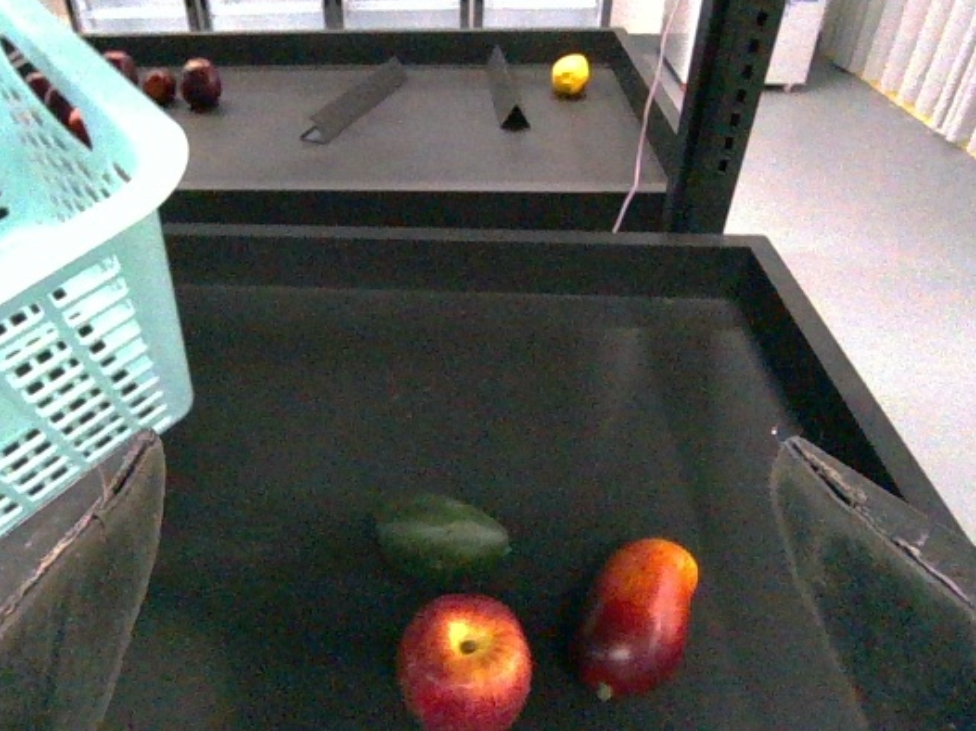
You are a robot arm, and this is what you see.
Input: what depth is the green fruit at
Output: 20.4 in
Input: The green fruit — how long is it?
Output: 3.6 in
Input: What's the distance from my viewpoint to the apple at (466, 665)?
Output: 16.9 in
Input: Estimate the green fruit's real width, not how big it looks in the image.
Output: 2.3 in
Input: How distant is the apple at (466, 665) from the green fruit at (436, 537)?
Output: 3.9 in
